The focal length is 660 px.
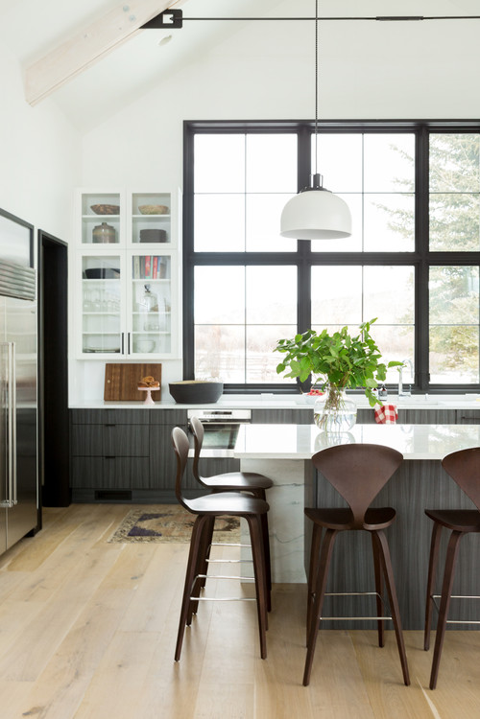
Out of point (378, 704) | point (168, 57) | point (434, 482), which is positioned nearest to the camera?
point (378, 704)

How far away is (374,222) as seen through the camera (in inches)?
235

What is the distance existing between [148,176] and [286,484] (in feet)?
11.4

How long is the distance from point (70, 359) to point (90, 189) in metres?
1.45

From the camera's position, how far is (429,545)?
9.87 ft

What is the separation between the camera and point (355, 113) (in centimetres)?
586

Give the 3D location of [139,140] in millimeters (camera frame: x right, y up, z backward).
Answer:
(-900, 1967, -5887)

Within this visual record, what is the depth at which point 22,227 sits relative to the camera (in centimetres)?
430

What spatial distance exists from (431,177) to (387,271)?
940 mm

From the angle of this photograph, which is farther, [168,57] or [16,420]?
[168,57]

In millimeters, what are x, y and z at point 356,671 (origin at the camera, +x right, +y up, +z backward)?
(465, -1246, -2617)

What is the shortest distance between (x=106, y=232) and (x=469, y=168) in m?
3.31

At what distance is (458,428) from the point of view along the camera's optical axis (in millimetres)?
3658

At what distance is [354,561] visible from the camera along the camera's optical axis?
2994 millimetres

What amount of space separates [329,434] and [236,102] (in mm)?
3771

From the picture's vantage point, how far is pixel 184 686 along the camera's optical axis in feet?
8.09

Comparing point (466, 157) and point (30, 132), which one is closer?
point (30, 132)

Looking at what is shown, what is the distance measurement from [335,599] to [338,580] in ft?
0.35

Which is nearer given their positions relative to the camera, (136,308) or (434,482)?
(434,482)

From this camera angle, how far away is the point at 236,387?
235 inches

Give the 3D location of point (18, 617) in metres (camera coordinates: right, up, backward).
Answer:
(-1.05, -1.23, -3.11)

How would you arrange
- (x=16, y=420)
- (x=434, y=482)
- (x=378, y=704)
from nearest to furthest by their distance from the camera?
(x=378, y=704) < (x=434, y=482) < (x=16, y=420)

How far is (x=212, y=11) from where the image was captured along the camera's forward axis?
5195mm
